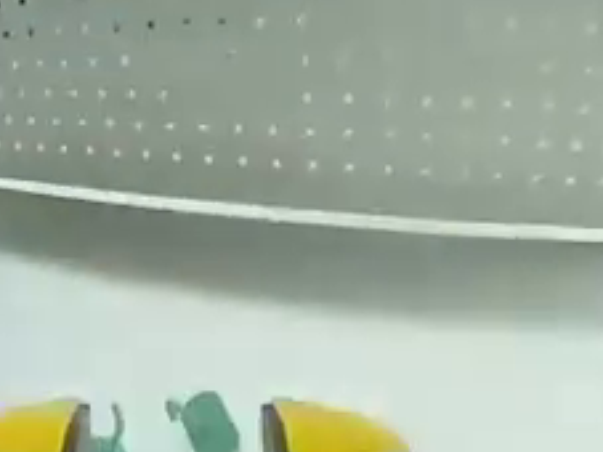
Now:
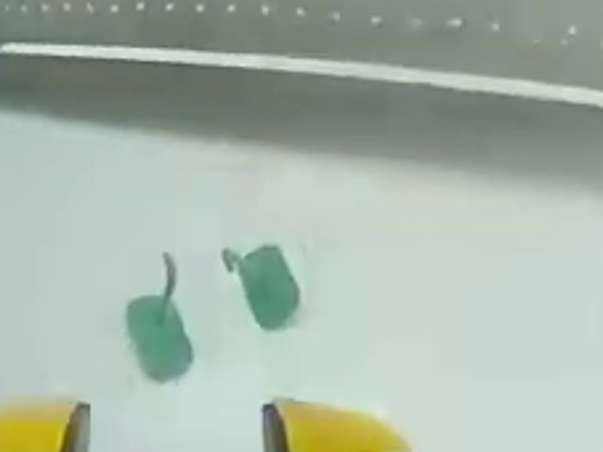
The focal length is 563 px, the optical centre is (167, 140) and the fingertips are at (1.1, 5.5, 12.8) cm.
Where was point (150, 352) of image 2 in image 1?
out of view
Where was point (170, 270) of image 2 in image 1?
[119, 418]
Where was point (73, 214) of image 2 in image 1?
[24, 354]
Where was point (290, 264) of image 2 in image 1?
[229, 410]
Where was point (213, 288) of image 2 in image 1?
[159, 434]
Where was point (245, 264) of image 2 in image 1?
[186, 412]
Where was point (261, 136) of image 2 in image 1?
[202, 282]
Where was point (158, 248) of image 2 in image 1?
[106, 395]
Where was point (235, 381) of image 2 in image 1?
out of view
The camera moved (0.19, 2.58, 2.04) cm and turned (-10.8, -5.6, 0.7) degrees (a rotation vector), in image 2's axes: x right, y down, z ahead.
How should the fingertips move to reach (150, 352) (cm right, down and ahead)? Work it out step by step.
Same point in image 1: out of view, so can't triangulate
Depth ≈ 24.0 cm
Right of the camera ≈ -0.8 cm
Down from the camera ≈ 9.5 cm
Offset = (right, down, depth) - fingertips = (-0.8, 9.5, 24.0) - (1.1, 5.5, 12.8) = (-1.9, 4.0, 11.2) cm
If I closed now, would that point be between the fingertips? no
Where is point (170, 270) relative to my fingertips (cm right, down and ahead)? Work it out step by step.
Same point in image 1: (119, 418)
Lens distortion: too large to triangulate
Depth ≈ 28.4 cm
Right of the camera ≈ 0.2 cm
Down from the camera ≈ 6.7 cm
Offset = (right, down, depth) - fingertips = (0.2, 6.7, 28.4) - (1.1, 5.5, 12.8) = (-0.9, 1.2, 15.6) cm
If I closed now, would that point be between the fingertips? no
